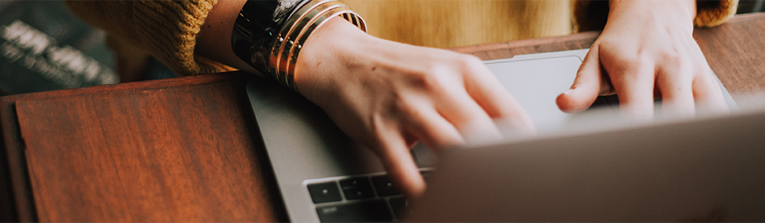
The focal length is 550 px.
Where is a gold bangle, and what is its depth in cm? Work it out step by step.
Position in the image: (305, 36)
Endpoints: (287, 85), (335, 7)
Size in pixels = sqrt((335 - 287)^2 + (85 - 7)^2) = 92 px
True size: about 6.2 cm
Depth = focal length * true size / size in pixels = 550 * 6.2 / 92 = 37.1 cm
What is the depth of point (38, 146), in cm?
30.4
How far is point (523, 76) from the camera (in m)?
0.403
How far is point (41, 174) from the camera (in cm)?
29.0
